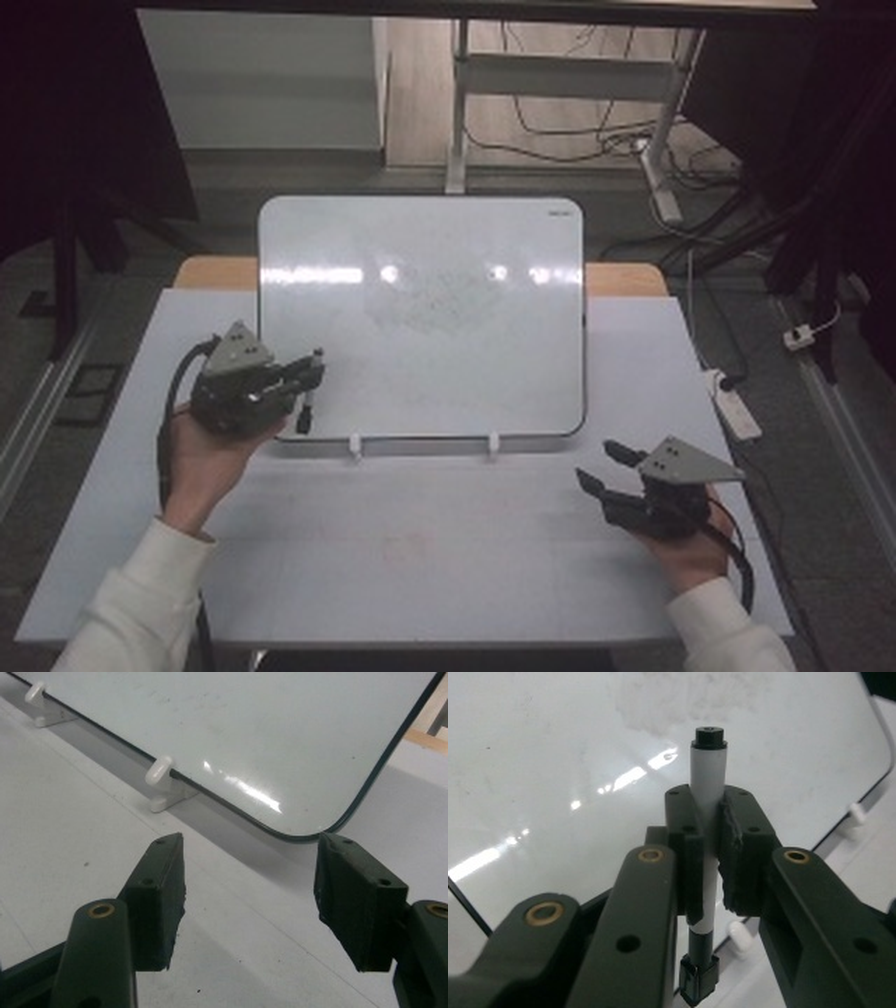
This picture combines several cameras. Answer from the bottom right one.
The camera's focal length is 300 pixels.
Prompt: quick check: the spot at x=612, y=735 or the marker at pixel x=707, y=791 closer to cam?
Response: the marker at pixel x=707, y=791

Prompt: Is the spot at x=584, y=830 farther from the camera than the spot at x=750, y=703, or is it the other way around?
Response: the spot at x=750, y=703

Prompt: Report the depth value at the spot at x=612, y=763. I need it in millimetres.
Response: about 189 millimeters

